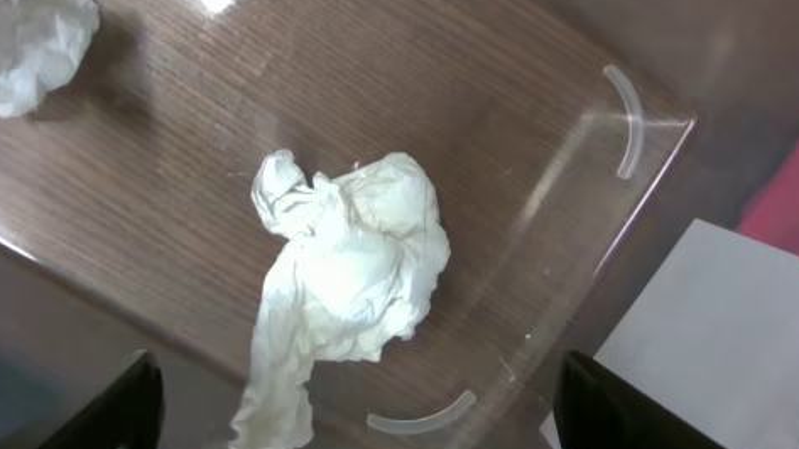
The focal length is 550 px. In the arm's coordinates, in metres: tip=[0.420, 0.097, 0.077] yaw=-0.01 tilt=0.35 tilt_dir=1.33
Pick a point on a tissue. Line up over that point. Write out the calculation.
Tissue: at (365, 254)
Spot straight below the gripper: (344, 288)
Gap right in the image ~ 0.006 m
Gap up in the image ~ 0.009 m
Image right, in the arm's axes = (cos(yaw), sin(yaw)) = (cos(-0.01), sin(-0.01)) = (1.000, -0.010)
Image up, in the arm's axes = (-sin(yaw), cos(yaw)) = (0.010, 1.000)
Move = gap right * image right + gap up * image up = 0.006 * (1.000, -0.010) + 0.009 * (0.010, 1.000) = (0.006, 0.009) m
Target = tip + move = (0.420, 0.097) + (0.006, 0.009) = (0.426, 0.106) m
Distance to move = sqrt(0.006**2 + 0.009**2) = 0.011 m
Lined up to begin with (within 0.02 m)? 0.011 < 0.02, so yes
